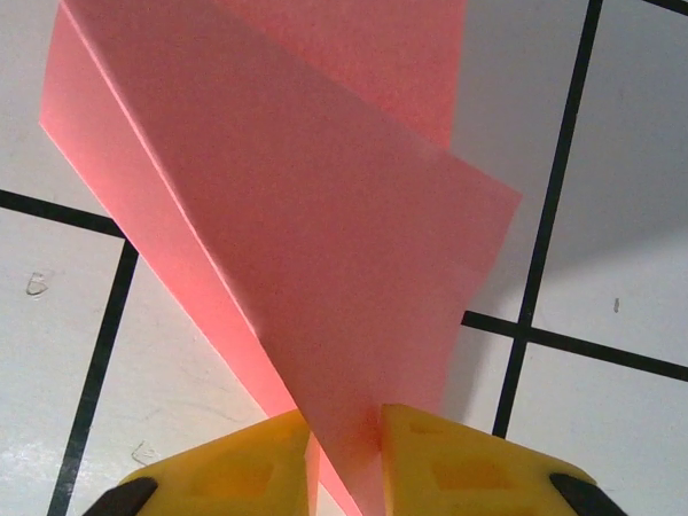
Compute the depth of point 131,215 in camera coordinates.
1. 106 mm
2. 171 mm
1
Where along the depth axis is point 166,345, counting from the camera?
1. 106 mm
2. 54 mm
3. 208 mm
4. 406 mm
1
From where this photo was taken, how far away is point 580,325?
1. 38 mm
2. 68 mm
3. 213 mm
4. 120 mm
4
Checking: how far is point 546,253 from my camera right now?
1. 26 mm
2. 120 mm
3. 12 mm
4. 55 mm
2
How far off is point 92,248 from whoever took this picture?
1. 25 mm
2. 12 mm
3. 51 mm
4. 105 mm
4
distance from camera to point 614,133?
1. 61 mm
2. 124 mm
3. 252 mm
2
